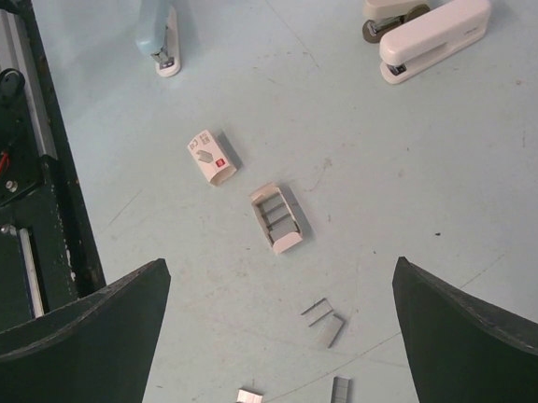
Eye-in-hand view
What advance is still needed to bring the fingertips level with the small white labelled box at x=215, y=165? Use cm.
22.3
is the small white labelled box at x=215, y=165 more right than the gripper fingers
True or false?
False.
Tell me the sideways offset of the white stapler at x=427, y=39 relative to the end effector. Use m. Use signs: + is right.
+0.131
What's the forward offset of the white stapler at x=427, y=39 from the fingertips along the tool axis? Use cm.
27.2
